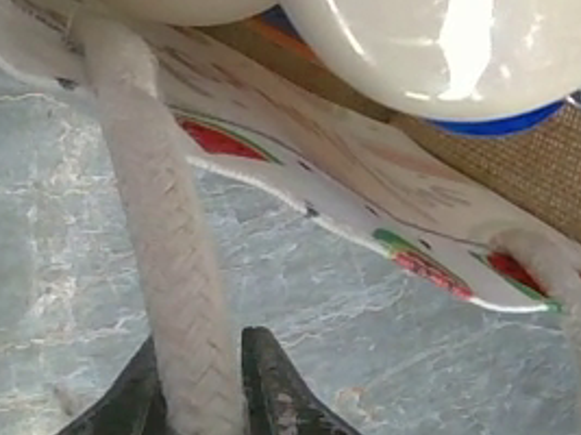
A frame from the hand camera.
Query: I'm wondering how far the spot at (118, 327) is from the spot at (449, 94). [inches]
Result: About 10.1 in.
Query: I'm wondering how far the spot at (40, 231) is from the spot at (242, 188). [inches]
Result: About 3.0 in.
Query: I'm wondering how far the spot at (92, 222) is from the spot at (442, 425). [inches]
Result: About 8.5 in.
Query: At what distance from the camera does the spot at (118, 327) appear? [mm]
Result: Its depth is about 311 mm.
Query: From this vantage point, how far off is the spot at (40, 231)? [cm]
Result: Depth: 28.2 cm.
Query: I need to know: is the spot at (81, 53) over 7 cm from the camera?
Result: yes
